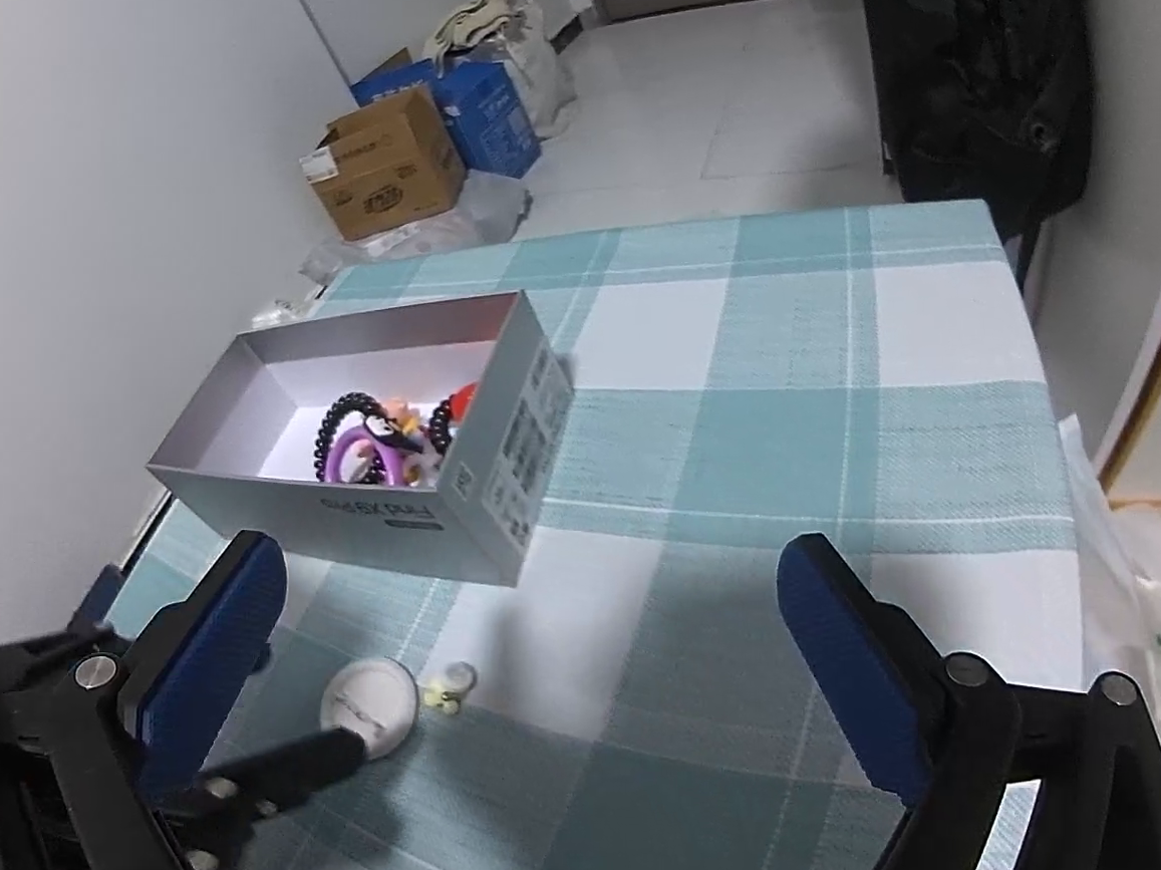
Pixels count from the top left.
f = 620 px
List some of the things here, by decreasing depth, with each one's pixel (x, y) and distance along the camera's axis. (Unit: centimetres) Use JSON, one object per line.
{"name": "blue box", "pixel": [481, 108], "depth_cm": 132.0}
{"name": "white plastic bag", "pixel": [490, 208], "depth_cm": 122.6}
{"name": "brown cardboard box", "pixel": [392, 162], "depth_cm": 112.9}
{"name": "gray cardboard box", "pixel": [239, 455], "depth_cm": 31.2}
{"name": "black beaded bracelet", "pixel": [364, 404], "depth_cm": 27.9}
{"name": "purple hair tie", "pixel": [393, 460], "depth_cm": 24.7}
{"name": "small yellow hair clip", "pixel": [447, 692], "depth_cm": 19.0}

